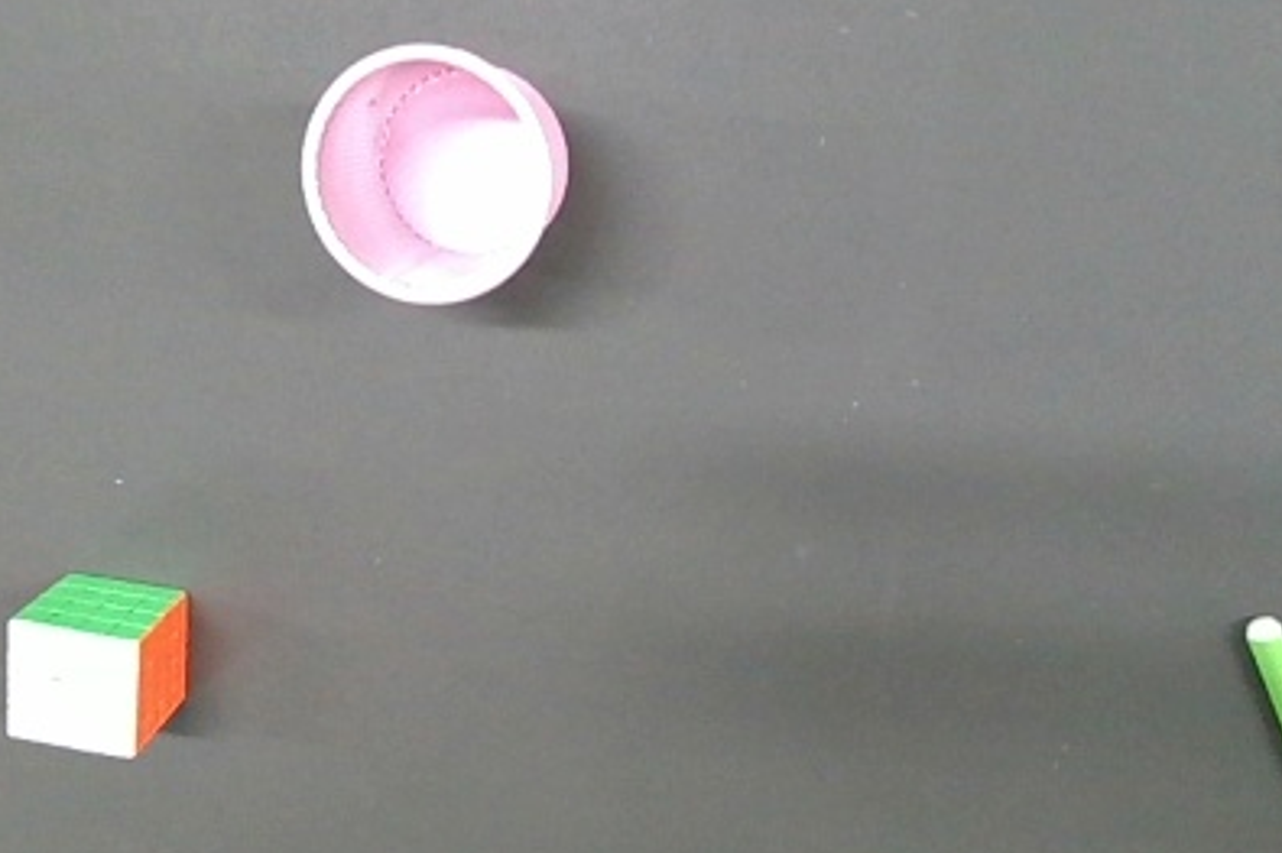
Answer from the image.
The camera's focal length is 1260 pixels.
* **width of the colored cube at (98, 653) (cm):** 7.9
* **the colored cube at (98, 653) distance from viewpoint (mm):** 557
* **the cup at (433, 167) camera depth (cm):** 53.1
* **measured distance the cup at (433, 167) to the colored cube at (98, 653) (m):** 0.260
